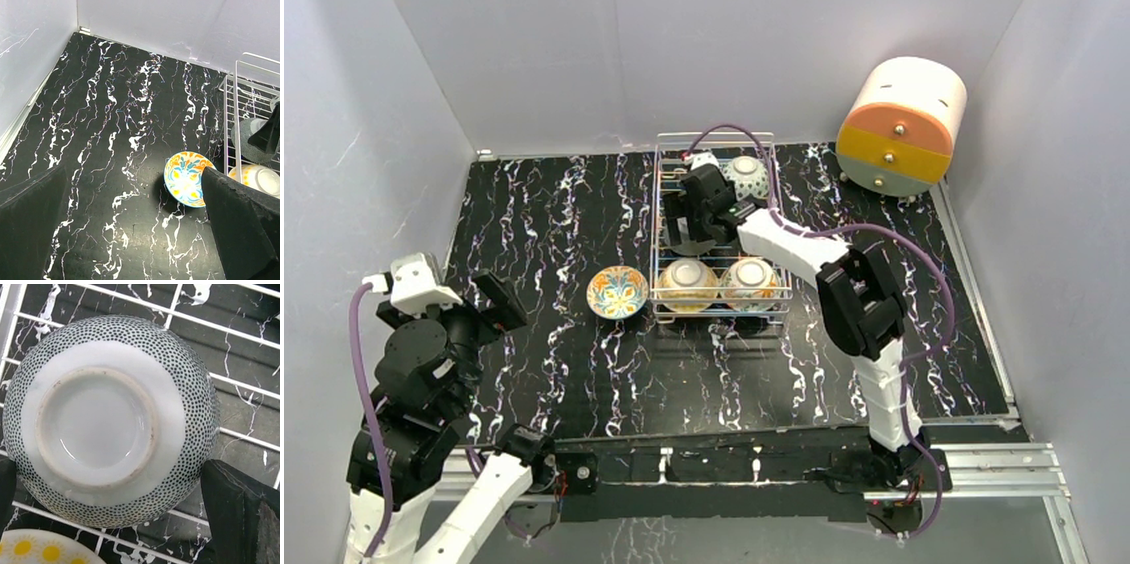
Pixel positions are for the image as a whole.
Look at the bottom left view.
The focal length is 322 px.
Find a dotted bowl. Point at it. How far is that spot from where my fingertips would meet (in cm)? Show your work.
Where the fingertips would meet: pixel (108, 465), depth: about 14.9 cm
Dotted bowl: pixel (109, 422), depth: about 13.1 cm
Forward = object depth - fingertip depth = 13.1 - 14.9 = -1.8 cm
Right of the fingertips: about 0.1 cm
Down from the fingertips: about -1.9 cm
Straight-line distance = sqrt(forward^2 + right^2 + down^2) = sqrt((-1.8)^2 + 0.1^2 + (-1.9)^2) = 2.6 cm
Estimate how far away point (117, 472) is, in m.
0.128
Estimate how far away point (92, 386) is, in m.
0.130
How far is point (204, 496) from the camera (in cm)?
14.9
